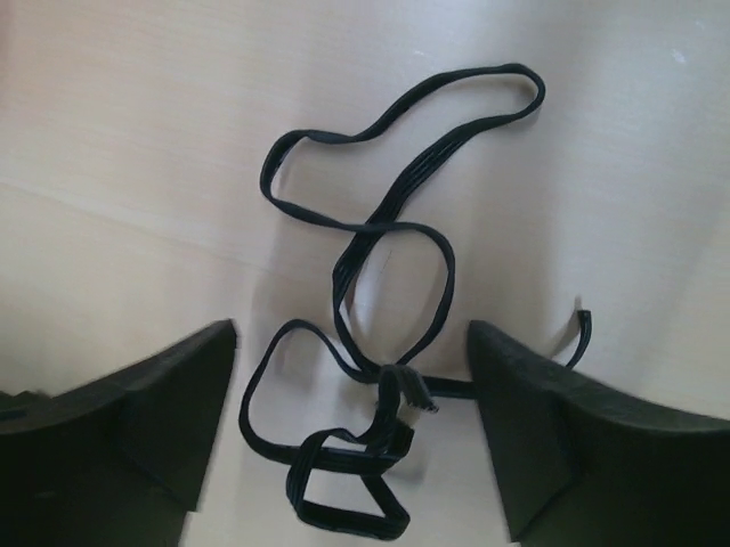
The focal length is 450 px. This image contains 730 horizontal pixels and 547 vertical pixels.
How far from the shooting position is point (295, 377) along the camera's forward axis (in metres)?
0.170

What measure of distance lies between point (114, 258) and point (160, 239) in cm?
2.3

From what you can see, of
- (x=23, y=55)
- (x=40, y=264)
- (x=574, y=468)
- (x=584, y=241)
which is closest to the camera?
(x=574, y=468)

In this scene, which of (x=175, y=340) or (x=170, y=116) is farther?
(x=175, y=340)

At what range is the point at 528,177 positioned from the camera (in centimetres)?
13.6

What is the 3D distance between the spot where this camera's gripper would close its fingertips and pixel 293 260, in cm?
3.2

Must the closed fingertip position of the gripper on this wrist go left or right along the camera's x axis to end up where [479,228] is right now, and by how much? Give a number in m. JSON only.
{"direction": "right", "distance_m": 0.041}

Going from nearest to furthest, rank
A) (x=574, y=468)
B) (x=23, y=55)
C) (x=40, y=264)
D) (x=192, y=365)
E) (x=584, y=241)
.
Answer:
(x=574, y=468), (x=192, y=365), (x=584, y=241), (x=23, y=55), (x=40, y=264)

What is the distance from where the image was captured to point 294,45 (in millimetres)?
140

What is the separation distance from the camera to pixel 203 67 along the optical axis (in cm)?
14.8

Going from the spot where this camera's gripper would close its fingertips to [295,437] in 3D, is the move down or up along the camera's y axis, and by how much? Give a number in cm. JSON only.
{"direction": "down", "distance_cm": 4.6}

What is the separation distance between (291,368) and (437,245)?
72 mm

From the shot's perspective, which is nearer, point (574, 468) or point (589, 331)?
point (574, 468)

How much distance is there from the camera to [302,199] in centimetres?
15.2

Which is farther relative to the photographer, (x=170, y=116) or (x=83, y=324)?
(x=83, y=324)

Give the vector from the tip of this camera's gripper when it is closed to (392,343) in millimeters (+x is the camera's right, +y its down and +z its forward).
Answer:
(15, 6, 9)

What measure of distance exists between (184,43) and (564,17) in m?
0.119

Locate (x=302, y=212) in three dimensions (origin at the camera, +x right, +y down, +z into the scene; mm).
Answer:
(-22, -22, 149)

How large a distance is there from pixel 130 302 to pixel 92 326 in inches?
0.92

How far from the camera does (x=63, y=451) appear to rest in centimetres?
6.6

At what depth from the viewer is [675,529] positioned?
0.056 metres

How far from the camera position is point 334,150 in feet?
0.478

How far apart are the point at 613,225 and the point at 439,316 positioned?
2.35 inches

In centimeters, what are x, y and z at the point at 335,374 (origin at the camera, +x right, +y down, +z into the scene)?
(-1.2, 3.5, 16.6)

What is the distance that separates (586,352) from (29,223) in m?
0.216

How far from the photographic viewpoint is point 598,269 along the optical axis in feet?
0.452

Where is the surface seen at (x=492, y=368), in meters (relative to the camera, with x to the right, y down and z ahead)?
(0.034, 0.025, 0.123)
